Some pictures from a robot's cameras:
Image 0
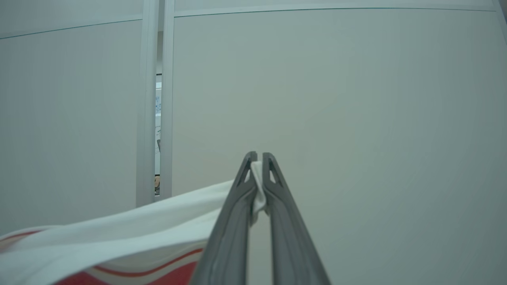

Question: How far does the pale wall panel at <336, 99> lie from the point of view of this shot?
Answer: ~46.5 cm

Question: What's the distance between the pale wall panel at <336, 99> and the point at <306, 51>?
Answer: ~13.7 cm

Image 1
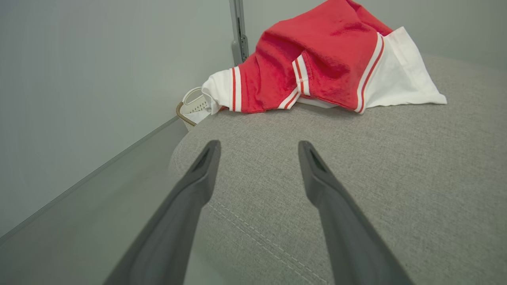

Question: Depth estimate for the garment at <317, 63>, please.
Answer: ~23.6 cm

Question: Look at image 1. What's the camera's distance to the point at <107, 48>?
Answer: ~49.3 cm

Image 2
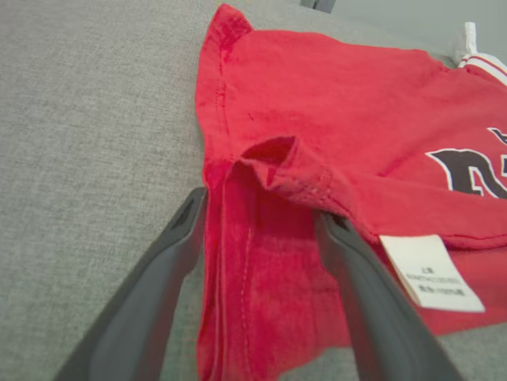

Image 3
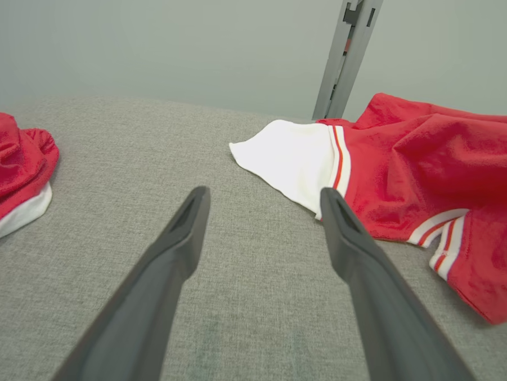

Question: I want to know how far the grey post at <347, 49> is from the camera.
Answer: ~58.8 cm

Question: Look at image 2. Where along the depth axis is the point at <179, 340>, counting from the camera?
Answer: ~9.0 cm

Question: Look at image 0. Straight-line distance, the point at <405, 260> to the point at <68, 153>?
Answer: ~86.9 cm

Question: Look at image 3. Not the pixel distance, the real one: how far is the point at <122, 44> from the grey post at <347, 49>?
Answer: ~49.2 cm

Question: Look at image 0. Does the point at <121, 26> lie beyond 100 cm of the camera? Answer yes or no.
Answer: no

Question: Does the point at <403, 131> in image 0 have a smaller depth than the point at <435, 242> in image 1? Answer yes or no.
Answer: no

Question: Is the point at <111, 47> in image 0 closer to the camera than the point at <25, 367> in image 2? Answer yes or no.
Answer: no

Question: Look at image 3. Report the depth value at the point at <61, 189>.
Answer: ~21.9 cm

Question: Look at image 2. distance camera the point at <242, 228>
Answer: ~10.7 cm

